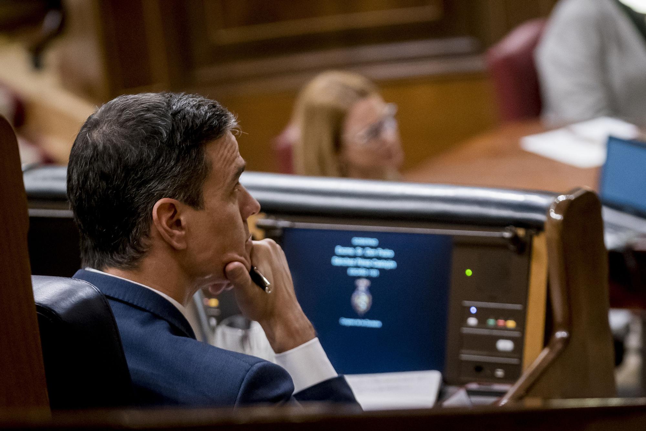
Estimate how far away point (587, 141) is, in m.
7.39
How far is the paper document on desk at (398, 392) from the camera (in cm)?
552.9
